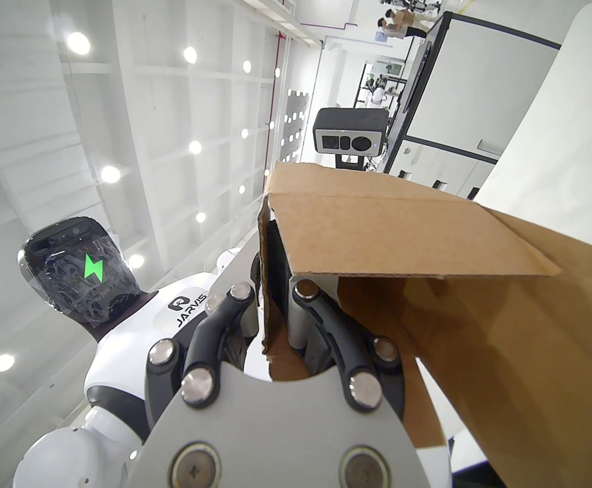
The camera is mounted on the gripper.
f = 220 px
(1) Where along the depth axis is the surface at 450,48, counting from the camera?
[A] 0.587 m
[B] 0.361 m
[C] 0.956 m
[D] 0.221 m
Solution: [A]
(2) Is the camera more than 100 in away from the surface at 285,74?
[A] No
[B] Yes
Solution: [B]
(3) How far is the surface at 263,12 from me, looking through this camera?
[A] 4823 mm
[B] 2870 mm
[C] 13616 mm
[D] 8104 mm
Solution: [A]
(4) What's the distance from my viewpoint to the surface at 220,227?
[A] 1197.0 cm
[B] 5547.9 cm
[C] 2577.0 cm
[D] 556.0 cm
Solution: [D]
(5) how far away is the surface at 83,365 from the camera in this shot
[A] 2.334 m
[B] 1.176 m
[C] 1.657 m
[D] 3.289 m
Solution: [D]
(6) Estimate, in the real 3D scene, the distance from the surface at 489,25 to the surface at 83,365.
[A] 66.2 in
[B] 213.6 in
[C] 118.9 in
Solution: [B]
